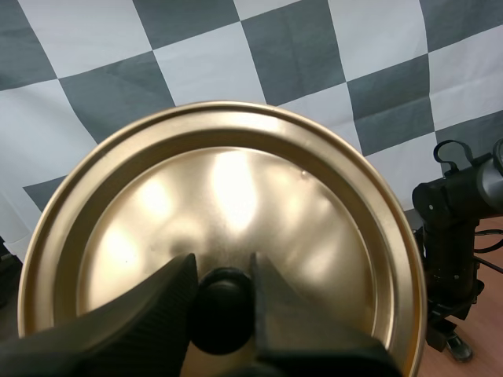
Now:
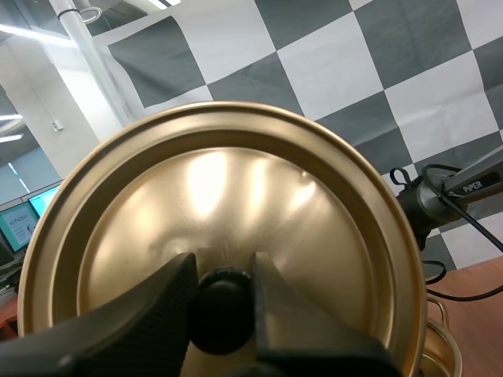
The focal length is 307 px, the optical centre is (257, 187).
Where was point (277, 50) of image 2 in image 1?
[153, 49]
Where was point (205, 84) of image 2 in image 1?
[56, 78]
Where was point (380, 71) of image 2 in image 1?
[264, 89]
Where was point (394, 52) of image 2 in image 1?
[279, 72]
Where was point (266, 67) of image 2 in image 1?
[140, 68]
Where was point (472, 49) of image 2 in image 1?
[346, 82]
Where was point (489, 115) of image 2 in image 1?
[356, 143]
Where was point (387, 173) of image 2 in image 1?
hidden
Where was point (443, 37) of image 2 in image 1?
[323, 65]
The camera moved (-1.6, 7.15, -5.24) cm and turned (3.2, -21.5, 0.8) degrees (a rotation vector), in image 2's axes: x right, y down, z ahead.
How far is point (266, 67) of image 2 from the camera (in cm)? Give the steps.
Match in image 1: (140, 68)
Lens distortion: small
Corrected for the turn = (140, 68) rotated by (-3.2, 21.5, -0.8) degrees = (260, 95)
Parallax in y = 95 - 67 = 28 px
Pixels from centre = 95 - 187 = -92 px
Depth = (focal length · move down - pixels from centre · move ahead) / parallax = (307 · 7.15 - (-92) · (-5.24)) / 28 = (2195.05 - 482.08) / 28 = 1712.97 / 28 = 61.2 cm
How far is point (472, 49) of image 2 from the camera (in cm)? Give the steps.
Match in image 1: (346, 82)
Lens distortion: small
Corrected for the turn = (346, 82) rotated by (-3.2, 21.5, -0.8) degrees = (489, 79)
Parallax in y = 79 - 49 = 30 px
Pixels from centre = 79 - 187 = -108 px
Depth = (focal length · move down - pixels from centre · move ahead) / parallax = (307 · 7.15 - (-108) · (-5.24)) / 30 = (2195.05 - 565.92) / 30 = 1629.13 / 30 = 54.3 cm
